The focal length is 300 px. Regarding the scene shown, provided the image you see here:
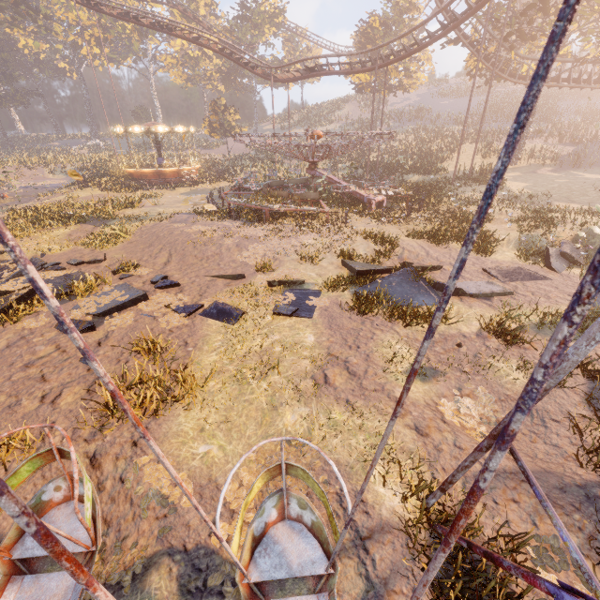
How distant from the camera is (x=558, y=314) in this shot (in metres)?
7.63

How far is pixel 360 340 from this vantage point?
6.93 meters

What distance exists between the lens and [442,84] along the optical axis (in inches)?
2667

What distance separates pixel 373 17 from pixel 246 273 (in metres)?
43.1

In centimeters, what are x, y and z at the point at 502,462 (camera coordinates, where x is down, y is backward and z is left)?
(240, -443, -300)

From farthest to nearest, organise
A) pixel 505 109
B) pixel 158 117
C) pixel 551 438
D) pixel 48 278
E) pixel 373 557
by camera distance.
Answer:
pixel 158 117, pixel 505 109, pixel 48 278, pixel 551 438, pixel 373 557

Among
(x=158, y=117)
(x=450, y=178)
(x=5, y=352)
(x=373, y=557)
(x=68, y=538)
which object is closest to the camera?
(x=68, y=538)

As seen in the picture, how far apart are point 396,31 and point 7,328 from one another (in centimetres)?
5020

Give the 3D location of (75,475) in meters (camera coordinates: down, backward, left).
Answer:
(1.64, -2.81, 2.10)

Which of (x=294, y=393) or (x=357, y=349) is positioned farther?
(x=357, y=349)

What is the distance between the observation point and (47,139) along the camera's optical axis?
211 ft

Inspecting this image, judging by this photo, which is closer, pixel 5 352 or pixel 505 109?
pixel 5 352

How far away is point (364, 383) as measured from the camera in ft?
18.8

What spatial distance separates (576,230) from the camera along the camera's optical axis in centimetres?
1184

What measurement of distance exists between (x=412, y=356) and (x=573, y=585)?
149 inches

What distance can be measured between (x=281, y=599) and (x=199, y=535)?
1265 mm

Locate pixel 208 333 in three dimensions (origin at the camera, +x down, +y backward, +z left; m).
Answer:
(0.81, -7.29, 2.22)

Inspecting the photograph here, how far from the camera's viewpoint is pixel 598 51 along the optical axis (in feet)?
74.6

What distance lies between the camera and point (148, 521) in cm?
390

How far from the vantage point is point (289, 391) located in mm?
5582

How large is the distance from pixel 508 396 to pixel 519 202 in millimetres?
17139

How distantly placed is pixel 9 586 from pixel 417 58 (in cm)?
5540
